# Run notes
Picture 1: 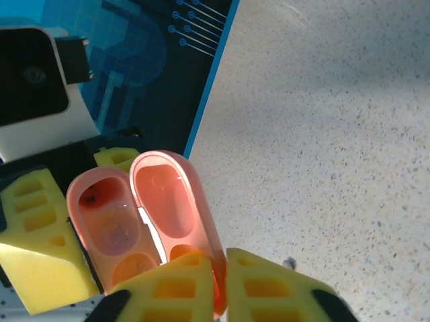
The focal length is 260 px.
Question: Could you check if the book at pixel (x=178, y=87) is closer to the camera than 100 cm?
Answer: yep

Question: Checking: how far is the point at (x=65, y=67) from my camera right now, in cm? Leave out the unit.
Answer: 13.4

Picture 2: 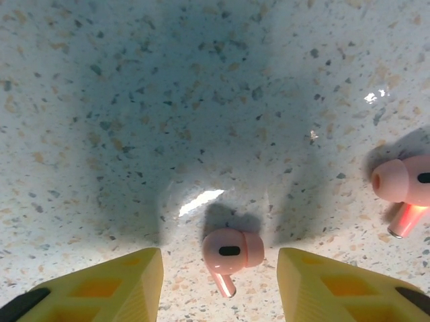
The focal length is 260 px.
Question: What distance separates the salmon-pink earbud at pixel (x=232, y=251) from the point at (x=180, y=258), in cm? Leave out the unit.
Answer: 2.7

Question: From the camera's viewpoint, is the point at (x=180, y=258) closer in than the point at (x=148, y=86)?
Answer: nope

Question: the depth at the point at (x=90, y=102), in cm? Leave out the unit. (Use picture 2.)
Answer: 7.5

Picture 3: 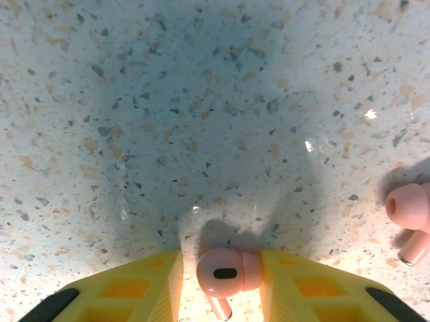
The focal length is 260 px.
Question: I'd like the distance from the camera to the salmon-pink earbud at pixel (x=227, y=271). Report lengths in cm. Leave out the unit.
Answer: 8.2

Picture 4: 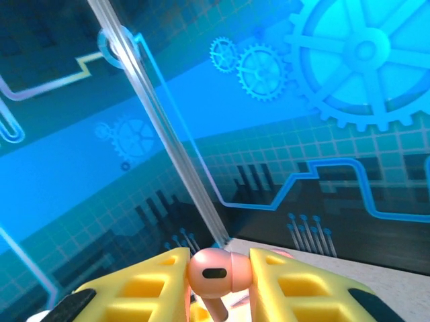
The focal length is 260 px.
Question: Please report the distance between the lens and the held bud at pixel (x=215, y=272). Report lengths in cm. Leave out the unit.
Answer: 8.3

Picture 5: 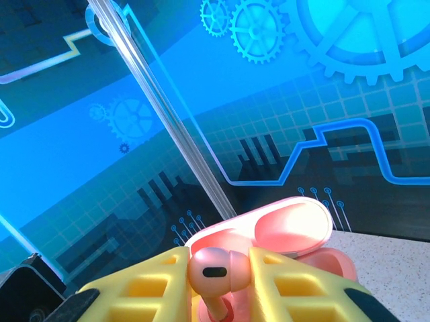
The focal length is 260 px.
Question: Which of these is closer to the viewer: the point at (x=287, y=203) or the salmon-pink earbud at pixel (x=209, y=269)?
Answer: salmon-pink earbud at pixel (x=209, y=269)

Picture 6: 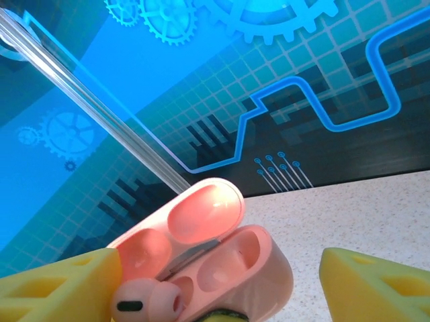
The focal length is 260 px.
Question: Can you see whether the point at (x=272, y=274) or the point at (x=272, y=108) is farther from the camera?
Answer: point at (x=272, y=108)

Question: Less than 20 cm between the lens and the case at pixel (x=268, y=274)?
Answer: yep

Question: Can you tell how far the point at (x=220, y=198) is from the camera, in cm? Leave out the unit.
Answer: 9.5

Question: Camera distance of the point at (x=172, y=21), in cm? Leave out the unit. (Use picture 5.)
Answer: 63.0

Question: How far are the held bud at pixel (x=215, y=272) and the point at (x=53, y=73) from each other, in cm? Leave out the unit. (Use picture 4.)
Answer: 77.6

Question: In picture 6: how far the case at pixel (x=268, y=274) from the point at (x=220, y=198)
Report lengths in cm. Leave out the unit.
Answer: 3.0

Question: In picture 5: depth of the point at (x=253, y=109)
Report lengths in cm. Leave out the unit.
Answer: 62.8

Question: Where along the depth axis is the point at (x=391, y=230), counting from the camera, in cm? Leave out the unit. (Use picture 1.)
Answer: 23.4

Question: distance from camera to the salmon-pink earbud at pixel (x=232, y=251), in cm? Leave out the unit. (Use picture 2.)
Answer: 8.6

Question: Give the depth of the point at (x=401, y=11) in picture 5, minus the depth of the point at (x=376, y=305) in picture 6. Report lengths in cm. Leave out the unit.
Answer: 29.7

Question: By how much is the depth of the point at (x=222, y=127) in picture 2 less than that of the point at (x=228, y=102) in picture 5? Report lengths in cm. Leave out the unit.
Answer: 59.2

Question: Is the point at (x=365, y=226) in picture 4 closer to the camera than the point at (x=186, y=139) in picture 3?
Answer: nope

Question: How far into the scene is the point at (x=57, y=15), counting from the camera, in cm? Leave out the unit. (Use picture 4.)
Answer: 68.9

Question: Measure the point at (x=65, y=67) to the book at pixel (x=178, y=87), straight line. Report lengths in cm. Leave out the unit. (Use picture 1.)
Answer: 62.2

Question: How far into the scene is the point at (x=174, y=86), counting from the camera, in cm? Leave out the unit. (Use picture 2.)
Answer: 7.3

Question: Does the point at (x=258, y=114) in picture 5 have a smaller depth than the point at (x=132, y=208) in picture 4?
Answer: yep

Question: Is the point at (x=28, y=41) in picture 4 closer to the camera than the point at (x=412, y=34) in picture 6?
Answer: nope

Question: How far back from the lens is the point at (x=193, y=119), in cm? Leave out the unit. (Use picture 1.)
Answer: 77.5

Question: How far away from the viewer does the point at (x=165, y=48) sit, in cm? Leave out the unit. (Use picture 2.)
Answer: 6.9

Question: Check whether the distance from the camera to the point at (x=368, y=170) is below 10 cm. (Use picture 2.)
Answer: yep

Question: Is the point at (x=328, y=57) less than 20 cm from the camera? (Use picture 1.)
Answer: nope

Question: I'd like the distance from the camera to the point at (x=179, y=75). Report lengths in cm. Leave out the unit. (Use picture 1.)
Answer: 72.8

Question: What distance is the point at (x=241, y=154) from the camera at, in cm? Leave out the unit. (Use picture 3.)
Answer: 7.4

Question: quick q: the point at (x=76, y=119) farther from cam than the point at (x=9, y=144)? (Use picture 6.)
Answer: yep

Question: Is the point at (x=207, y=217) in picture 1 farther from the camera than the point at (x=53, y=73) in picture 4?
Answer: nope

